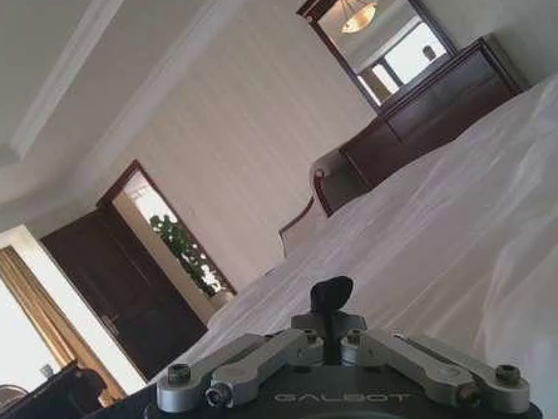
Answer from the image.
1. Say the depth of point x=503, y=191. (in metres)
0.59 m
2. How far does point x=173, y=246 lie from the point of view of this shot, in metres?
5.67 m
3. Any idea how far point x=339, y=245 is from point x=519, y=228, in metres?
0.64 m
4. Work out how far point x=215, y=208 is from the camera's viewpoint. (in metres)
4.75 m
